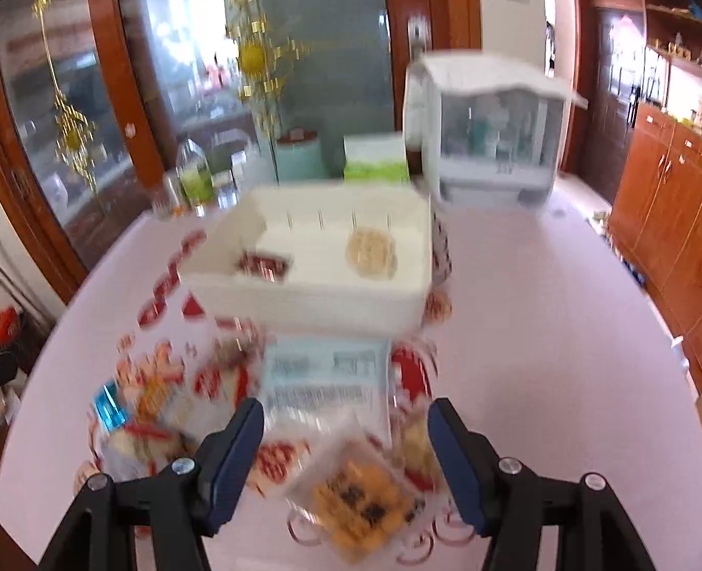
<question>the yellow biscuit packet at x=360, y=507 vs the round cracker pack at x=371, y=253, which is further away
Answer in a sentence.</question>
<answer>Given the yellow biscuit packet at x=360, y=507 and the round cracker pack at x=371, y=253, the farther one from the lens is the round cracker pack.</answer>
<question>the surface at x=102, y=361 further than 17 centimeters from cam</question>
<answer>yep</answer>
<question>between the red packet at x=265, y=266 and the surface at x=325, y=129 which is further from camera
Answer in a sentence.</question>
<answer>When the red packet at x=265, y=266 and the surface at x=325, y=129 are compared by camera distance, the farther is the surface at x=325, y=129.</answer>
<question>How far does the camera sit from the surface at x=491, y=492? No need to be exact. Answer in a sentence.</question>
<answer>From the lens, the surface at x=491, y=492 is about 6 centimeters away.</answer>
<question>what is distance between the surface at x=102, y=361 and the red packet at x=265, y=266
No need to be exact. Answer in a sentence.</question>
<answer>Measured point to point, the surface at x=102, y=361 and the red packet at x=265, y=266 are 32 centimeters apart.</answer>
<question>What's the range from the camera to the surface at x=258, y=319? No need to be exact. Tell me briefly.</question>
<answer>The depth of the surface at x=258, y=319 is 40 centimeters.</answer>
